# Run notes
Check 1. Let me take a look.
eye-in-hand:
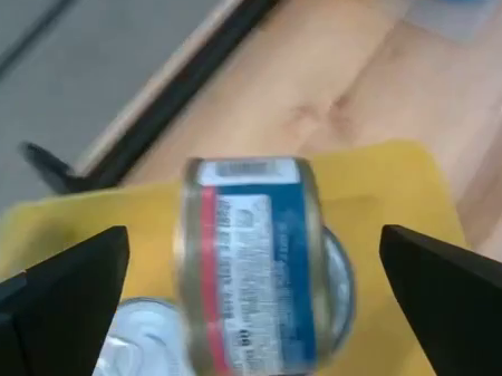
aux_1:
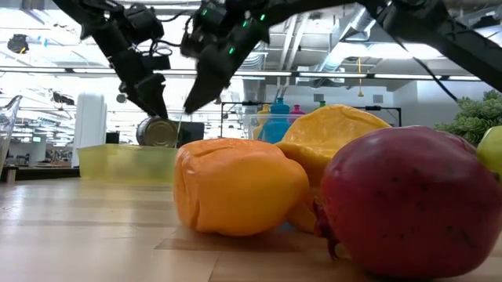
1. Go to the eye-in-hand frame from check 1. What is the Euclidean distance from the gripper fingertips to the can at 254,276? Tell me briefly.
About 1.6 cm.
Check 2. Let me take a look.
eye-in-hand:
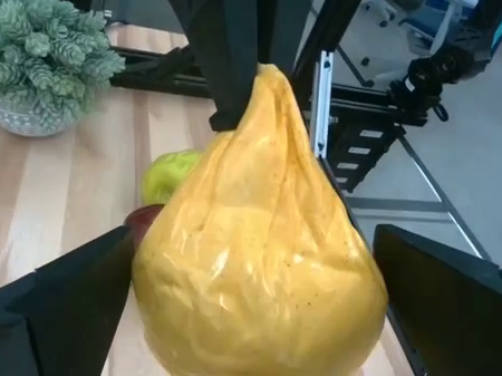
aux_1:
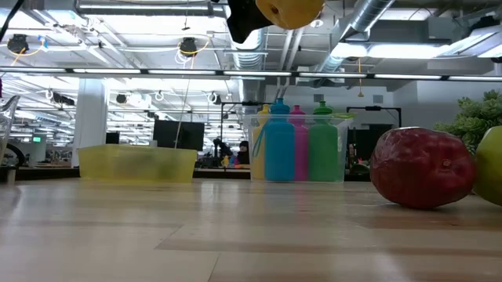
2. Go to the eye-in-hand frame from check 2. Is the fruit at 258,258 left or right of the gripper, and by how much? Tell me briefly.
Probably 0.3 cm left.
